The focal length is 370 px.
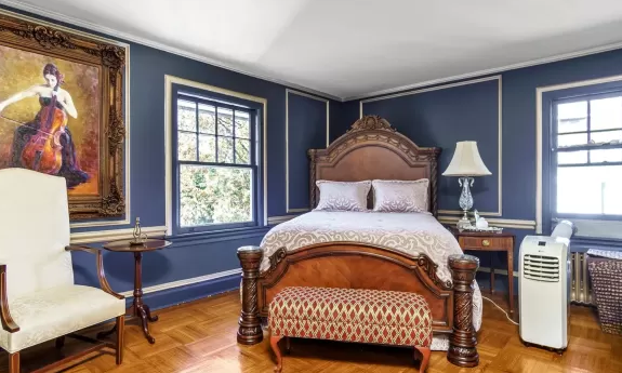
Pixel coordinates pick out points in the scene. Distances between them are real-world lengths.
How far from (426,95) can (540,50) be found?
4.43ft

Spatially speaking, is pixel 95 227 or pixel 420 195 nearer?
pixel 95 227

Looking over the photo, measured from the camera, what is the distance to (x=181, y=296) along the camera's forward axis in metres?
3.69

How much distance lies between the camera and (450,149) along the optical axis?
15.1 feet

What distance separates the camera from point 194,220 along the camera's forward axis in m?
4.00

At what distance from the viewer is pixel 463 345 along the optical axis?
236 cm

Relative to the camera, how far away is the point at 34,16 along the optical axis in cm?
291

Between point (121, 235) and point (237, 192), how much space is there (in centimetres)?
142

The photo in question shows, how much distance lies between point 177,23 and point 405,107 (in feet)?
9.90

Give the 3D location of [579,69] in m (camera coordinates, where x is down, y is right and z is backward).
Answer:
(-1.16, 2.68, -3.79)

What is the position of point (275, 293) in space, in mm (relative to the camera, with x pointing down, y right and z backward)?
(805, -267, -2747)

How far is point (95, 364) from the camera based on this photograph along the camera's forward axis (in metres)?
2.40

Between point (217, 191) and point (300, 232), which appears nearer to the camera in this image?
point (300, 232)

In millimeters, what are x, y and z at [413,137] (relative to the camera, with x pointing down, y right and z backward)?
(-632, 1351, -4928)

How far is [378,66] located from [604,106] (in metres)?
2.28

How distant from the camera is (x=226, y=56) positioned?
3922mm

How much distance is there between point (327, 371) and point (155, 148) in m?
2.59

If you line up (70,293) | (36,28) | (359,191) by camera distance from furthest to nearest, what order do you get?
1. (359,191)
2. (36,28)
3. (70,293)

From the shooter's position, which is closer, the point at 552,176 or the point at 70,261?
the point at 70,261

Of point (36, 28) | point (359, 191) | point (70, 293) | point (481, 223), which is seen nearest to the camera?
point (70, 293)

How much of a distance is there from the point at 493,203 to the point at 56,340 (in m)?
4.38

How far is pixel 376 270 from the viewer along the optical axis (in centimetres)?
259

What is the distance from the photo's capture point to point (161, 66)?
367 cm
